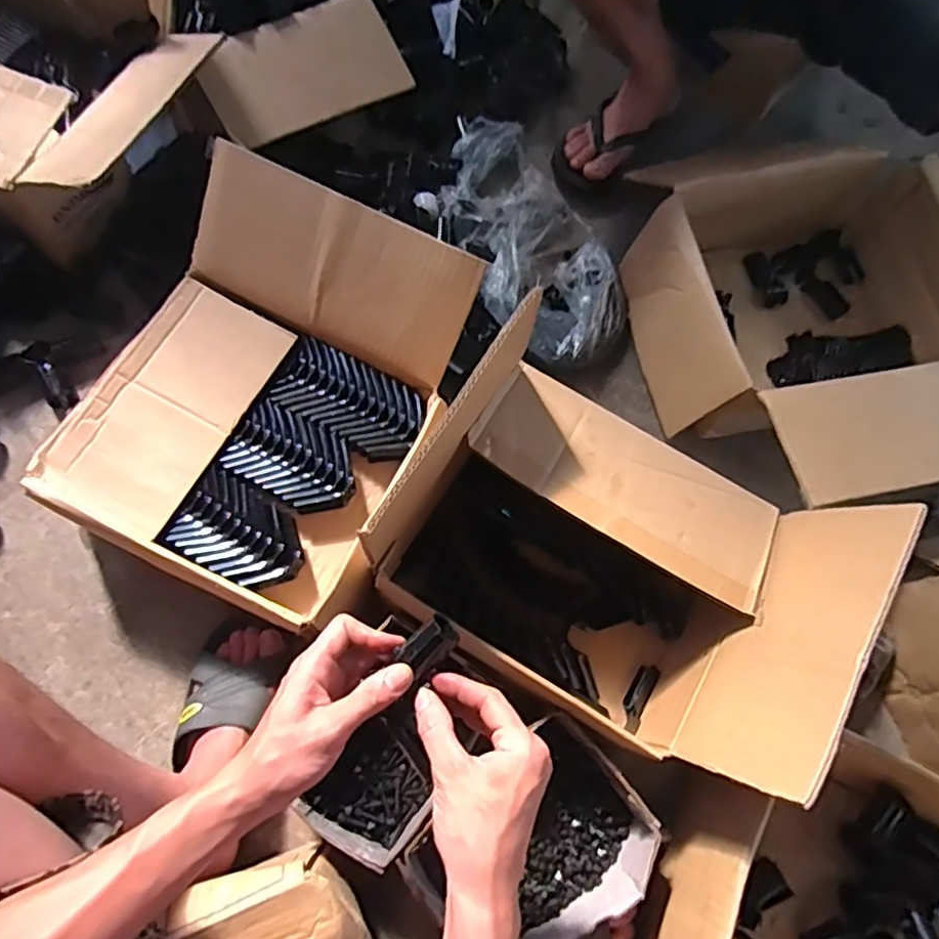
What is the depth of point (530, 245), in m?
0.830
